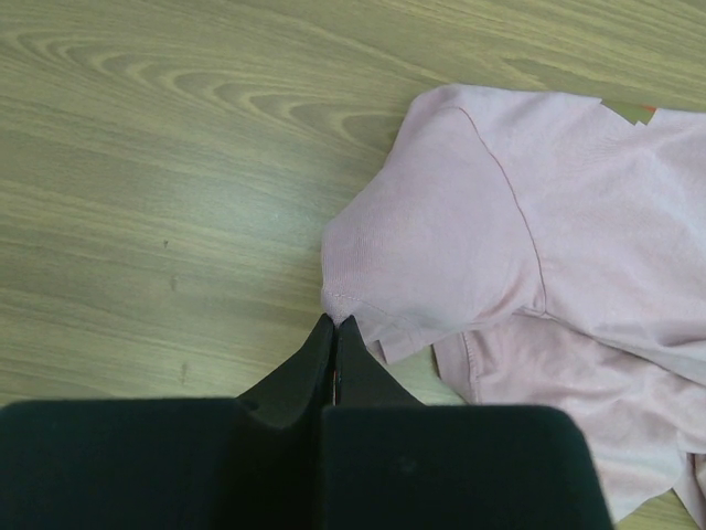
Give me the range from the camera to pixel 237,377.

I'd say 29.0 cm.

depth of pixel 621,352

It's 31.8 cm away.

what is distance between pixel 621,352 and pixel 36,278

40.7 cm or so.

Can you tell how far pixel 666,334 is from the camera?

It's 31.5 cm away.

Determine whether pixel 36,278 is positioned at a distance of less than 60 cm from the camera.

Yes.

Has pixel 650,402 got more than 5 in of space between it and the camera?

Yes.

